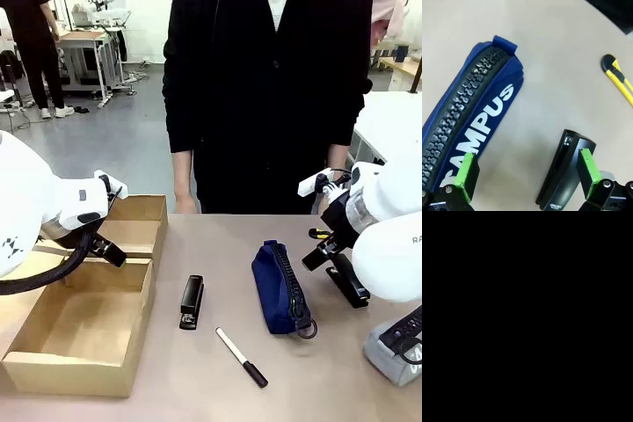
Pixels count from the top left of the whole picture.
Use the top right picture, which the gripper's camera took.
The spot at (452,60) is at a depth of 9.6 in.
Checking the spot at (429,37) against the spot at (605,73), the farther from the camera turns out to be the spot at (605,73).
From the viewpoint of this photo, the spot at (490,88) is 7.0 in away.
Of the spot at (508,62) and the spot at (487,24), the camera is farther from the spot at (487,24).
